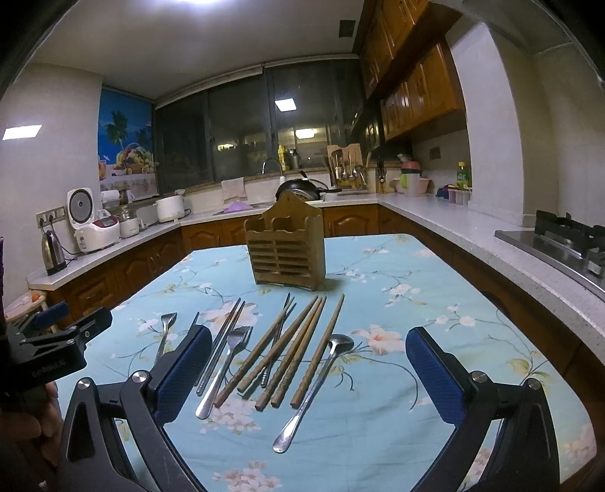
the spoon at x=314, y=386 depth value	22.2 centimeters
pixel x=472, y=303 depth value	30.9 centimeters
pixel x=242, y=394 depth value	21.5 centimeters
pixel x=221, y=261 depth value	67.0 centimeters
